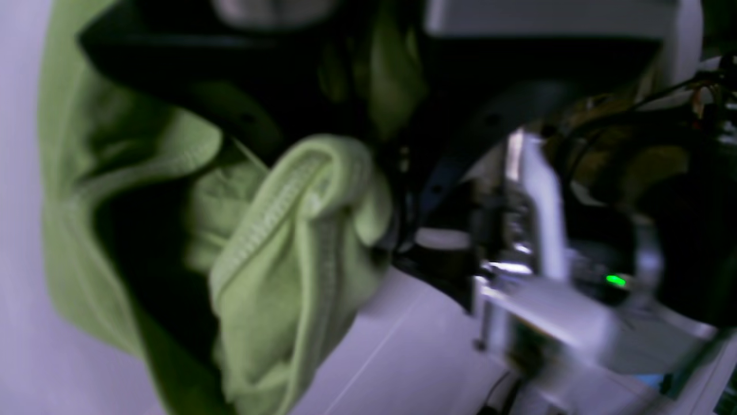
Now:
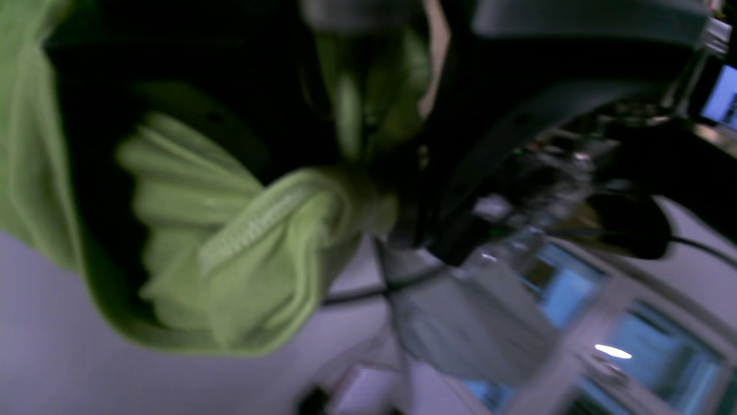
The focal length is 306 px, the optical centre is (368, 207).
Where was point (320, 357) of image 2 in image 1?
[484, 380]
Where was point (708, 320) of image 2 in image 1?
out of view
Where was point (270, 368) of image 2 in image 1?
[444, 399]
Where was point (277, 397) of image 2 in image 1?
out of view
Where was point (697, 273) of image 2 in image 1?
out of view
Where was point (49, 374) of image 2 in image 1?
out of view
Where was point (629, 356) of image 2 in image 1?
out of view
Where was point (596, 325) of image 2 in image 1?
out of view
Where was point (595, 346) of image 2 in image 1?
out of view
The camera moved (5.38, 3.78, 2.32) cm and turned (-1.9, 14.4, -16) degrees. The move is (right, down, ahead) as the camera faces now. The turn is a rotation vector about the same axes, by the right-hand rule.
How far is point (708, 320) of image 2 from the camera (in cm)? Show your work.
In image 1: out of view, so can't triangulate
Depth ≈ 134.5 cm
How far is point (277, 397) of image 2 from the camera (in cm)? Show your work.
In image 1: out of view, so can't triangulate
Depth ≈ 47.6 cm
